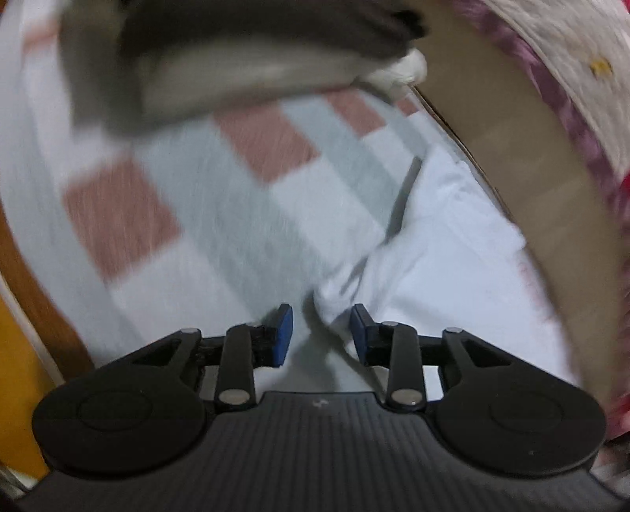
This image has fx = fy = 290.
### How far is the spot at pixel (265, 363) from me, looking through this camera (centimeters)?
approximately 10.1 cm

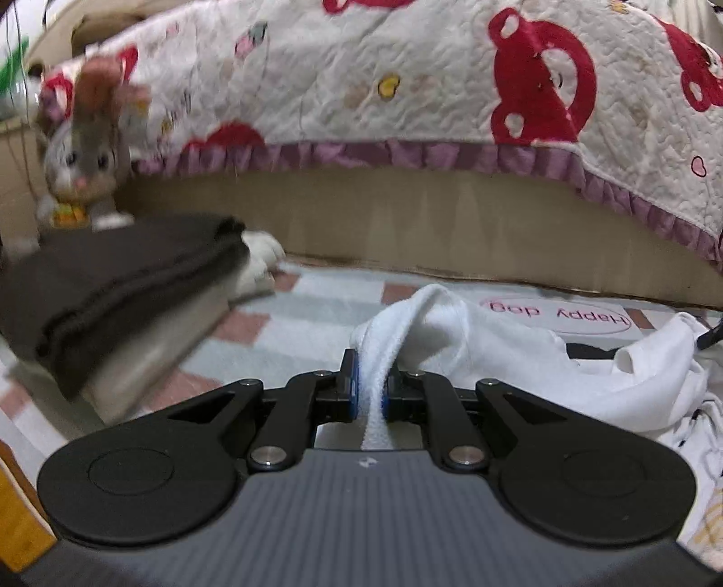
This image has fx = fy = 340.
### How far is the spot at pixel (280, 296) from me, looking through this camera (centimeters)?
approximately 48.2 cm

